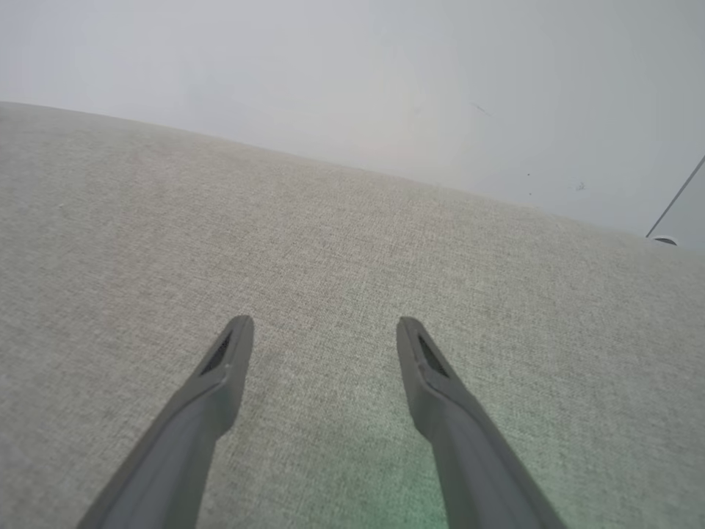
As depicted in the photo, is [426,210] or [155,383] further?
[426,210]

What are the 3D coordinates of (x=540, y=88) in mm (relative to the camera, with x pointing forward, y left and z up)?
(426, -214, 201)

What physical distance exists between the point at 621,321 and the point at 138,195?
0.266 metres

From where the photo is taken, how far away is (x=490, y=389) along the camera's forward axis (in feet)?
0.446

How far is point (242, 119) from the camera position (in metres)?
0.551

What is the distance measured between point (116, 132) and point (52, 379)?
0.263 m

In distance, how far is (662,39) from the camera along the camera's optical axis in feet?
1.214

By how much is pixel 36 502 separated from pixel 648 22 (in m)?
0.561

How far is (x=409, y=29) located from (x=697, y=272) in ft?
1.217

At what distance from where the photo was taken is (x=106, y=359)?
0.398ft

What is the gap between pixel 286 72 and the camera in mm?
492

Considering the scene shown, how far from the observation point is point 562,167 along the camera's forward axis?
18.49 inches

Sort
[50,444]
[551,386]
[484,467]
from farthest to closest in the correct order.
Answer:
[551,386] > [50,444] > [484,467]

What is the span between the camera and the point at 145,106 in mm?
576

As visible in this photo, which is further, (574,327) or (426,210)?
(426,210)

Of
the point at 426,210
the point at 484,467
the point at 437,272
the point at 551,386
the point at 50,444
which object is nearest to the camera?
the point at 484,467

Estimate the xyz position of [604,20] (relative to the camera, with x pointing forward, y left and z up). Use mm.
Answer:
(375, -255, 248)

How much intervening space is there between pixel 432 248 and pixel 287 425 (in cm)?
12.5

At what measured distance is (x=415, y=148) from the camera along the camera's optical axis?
19.97 inches

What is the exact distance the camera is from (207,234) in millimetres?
185

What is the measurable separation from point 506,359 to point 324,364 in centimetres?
7.2

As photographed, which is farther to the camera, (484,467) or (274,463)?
(274,463)

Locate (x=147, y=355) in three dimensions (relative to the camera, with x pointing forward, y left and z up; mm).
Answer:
(125, 75, -33)
